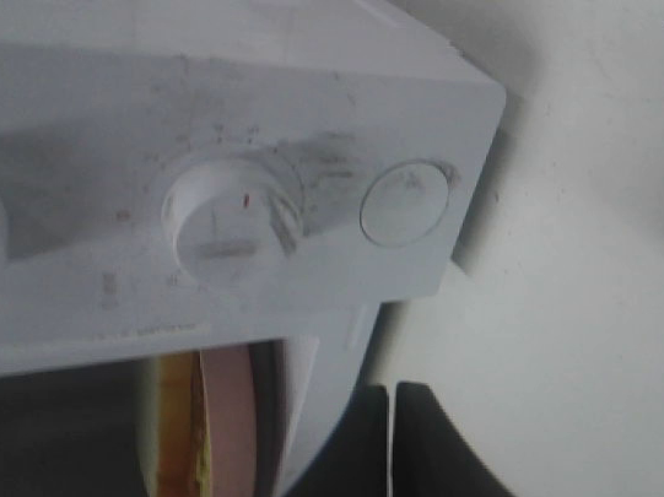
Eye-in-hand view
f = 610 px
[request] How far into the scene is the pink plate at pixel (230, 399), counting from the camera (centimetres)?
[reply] I'd estimate 32.2 cm.
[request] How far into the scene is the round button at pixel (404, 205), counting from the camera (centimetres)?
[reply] I'd estimate 21.4 cm.
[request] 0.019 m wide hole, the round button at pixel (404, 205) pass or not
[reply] No.
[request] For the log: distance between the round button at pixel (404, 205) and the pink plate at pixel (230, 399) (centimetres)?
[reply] 16.6 cm or so.
